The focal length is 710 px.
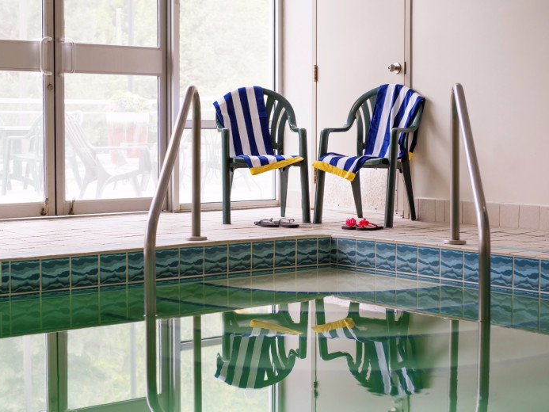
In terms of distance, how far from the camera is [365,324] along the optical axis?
109 inches

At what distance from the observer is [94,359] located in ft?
7.54

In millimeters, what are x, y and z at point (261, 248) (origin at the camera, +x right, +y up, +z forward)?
(-74, -231, 3865)

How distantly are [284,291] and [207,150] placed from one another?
9.17 ft

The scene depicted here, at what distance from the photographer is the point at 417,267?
146 inches

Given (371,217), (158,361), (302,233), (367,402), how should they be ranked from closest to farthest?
(367,402) < (158,361) < (302,233) < (371,217)

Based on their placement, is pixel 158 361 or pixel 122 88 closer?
pixel 158 361

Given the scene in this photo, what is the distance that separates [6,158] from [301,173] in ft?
6.90

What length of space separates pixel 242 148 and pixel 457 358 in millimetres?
2974

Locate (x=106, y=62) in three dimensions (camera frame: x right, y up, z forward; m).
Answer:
(-1.27, 1.08, 5.32)

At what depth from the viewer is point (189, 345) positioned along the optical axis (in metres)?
2.45

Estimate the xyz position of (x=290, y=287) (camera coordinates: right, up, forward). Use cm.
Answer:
(8, -40, 347)

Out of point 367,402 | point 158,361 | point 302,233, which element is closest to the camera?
point 367,402

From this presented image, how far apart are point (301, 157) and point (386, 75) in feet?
3.28

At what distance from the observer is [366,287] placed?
11.5 feet

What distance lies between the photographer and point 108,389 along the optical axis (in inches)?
78.8

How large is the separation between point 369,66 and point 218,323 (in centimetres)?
312

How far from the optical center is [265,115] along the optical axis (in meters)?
5.18

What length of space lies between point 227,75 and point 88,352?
13.2 ft

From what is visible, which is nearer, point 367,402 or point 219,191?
point 367,402

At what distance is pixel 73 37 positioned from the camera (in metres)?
5.19

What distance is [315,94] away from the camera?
5.84 meters

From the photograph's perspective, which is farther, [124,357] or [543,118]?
[543,118]
